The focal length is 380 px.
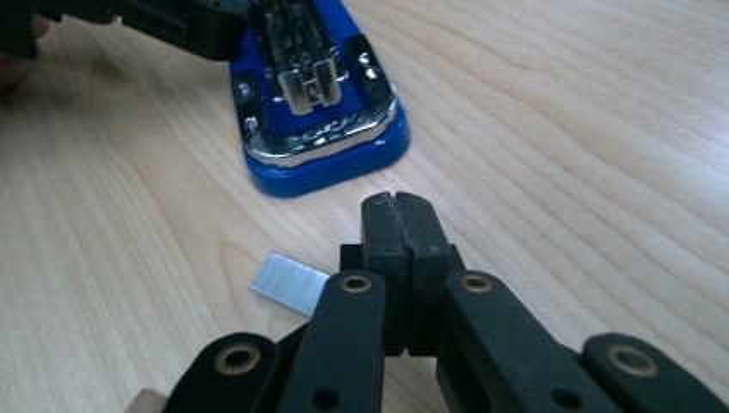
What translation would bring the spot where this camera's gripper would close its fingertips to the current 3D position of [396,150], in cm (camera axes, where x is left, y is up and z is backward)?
(-0.2, 2.5, -1.4)

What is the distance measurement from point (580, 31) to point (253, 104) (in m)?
0.14

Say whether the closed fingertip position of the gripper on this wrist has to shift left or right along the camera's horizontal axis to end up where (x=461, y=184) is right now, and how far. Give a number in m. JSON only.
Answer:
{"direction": "right", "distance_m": 0.023}

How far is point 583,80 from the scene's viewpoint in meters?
0.14

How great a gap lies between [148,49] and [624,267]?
21.4 cm

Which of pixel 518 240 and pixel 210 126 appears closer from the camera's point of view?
pixel 518 240

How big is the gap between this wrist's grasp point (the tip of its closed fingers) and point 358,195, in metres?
0.02

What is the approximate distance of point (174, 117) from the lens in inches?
6.05

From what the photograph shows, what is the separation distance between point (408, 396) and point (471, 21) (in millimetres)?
151

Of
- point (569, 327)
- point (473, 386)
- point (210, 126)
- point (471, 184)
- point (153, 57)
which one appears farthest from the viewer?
point (153, 57)

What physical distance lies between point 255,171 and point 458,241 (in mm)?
69

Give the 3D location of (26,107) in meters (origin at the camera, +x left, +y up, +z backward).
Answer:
(0.153, 0.045, -0.168)

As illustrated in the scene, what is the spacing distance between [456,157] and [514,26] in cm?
7.4

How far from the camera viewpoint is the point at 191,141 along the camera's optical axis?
0.15m

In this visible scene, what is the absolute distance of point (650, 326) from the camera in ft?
0.31

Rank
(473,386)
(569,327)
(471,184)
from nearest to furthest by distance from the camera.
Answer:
(473,386) → (569,327) → (471,184)

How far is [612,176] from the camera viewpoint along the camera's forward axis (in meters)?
0.12

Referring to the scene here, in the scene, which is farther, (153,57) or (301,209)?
(153,57)

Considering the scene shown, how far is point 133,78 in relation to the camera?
0.558ft

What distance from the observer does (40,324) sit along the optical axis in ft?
0.38

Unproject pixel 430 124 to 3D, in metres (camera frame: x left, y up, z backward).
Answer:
(-0.025, 0.030, -0.137)

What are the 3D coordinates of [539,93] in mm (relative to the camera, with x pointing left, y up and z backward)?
(-65, 42, -139)

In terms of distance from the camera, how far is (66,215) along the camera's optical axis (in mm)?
135

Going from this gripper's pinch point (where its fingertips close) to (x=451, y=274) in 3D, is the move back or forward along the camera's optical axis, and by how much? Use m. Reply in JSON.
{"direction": "back", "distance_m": 0.041}

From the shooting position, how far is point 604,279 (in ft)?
0.34

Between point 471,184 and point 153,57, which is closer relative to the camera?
point 471,184

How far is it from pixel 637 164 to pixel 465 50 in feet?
0.25
